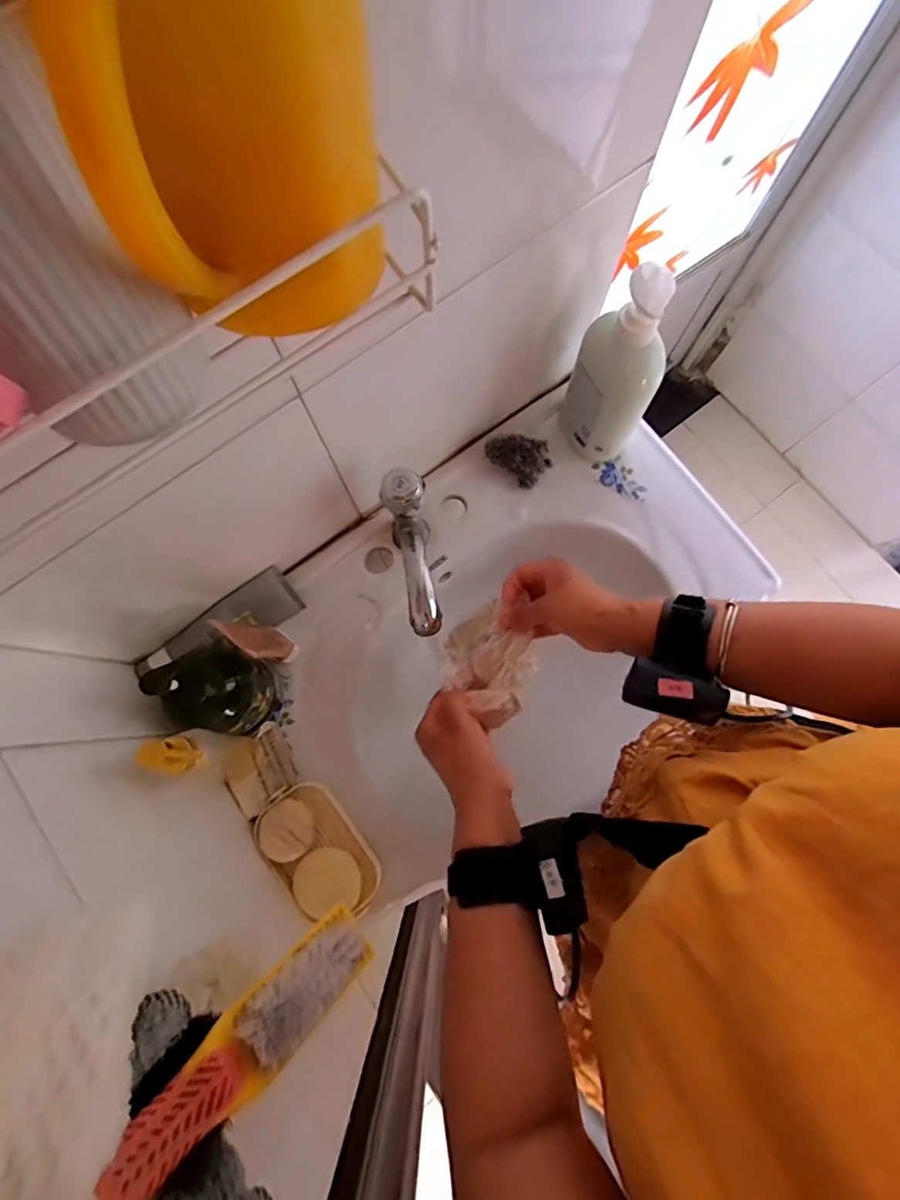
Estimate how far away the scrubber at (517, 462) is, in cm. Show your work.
Endpoints: (487, 440), (537, 483)
Actual size ≈ 7.5 cm
Size in the image = √((537 − 487)² + (483 − 440)²) = 66 px
Focal length ≈ 530 px
Distance = focal length × actual size / size in the image = 530 × 7.5 / 66 = 60.2 cm
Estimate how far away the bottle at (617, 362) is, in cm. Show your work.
Endpoints: (654, 262), (588, 462)
Actual size ≈ 21.2 cm
Size in the image = √((654 − 588)² + (462 − 262)²) = 211 px
Distance = focal length × actual size / size in the image = 530 × 21.2 / 211 = 53.3 cm
